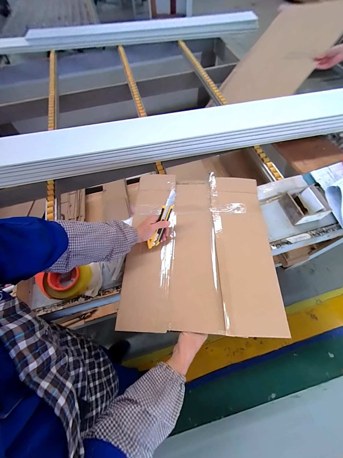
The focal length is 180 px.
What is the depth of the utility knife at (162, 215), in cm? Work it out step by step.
Opposite edges: (175, 191), (150, 249)
Actual size across the line of sight ≈ 18.5 cm
Size in the image = √((175 − 150)² + (249 − 191)²) = 63 px
Depth = focal length × actual size ÷ size in the image = 180 × 18.5 ÷ 63 = 52.9 cm
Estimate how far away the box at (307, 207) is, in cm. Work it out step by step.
Opposite edges: (285, 214), (323, 195)
Actual size across the line of sight ≈ 14.2 cm
Size in the image = √((323 − 285)² + (214 − 195)²) = 42 px
Depth = focal length × actual size ÷ size in the image = 180 × 14.2 ÷ 42 = 60.9 cm
